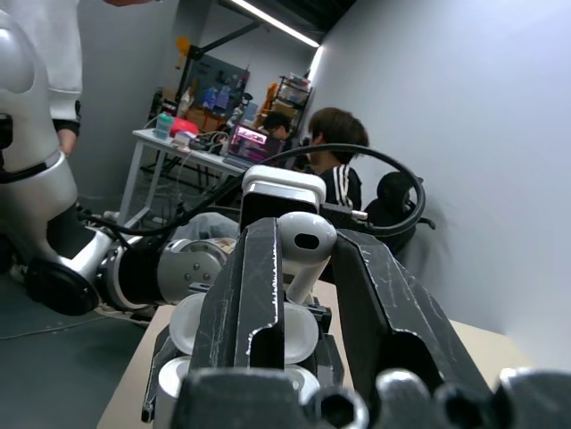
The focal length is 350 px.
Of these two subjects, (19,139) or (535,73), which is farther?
(535,73)

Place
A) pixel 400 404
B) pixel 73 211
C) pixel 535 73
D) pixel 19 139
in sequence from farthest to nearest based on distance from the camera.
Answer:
pixel 535 73, pixel 73 211, pixel 19 139, pixel 400 404

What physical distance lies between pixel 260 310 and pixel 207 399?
19 mm

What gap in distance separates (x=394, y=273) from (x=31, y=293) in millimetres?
338

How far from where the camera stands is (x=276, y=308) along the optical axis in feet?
0.20

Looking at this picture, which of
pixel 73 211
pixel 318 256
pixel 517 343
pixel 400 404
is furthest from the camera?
pixel 517 343

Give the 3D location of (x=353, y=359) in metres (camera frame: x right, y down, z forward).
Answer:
(0.015, 0.031, 0.074)

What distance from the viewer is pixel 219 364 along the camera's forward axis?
0.06 metres

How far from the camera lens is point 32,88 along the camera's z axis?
24.1 cm

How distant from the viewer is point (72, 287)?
11.55 inches

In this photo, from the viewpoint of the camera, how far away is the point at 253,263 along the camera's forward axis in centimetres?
7.2

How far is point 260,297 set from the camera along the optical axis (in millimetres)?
63

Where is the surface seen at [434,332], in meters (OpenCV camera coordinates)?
(0.026, 0.021, 0.061)

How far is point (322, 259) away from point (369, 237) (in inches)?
0.64

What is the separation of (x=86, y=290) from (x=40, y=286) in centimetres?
3.8

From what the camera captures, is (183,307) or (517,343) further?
(517,343)

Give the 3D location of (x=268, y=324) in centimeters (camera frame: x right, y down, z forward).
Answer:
(-0.2, 1.8, 5.9)

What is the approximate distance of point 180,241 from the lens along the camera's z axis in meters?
0.30

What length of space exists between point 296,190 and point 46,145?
209mm

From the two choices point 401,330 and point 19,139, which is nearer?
point 401,330

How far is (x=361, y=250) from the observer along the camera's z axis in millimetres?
79

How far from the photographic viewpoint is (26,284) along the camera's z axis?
300mm

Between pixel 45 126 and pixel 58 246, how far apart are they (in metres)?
0.10
